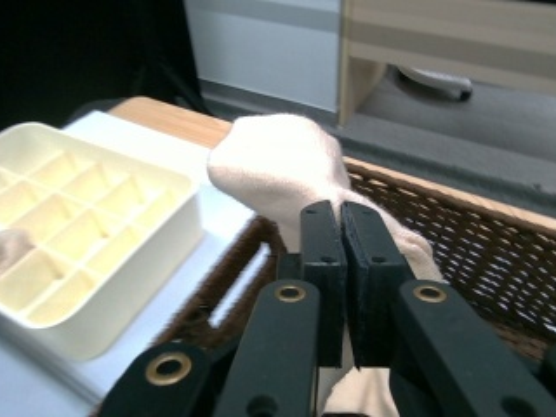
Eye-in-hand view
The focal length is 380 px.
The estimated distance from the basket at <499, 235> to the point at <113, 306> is 33 centimeters.
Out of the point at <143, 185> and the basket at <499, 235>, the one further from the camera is the point at <143, 185>.
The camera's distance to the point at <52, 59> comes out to 126 centimeters.
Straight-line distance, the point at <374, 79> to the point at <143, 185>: 165 centimeters.
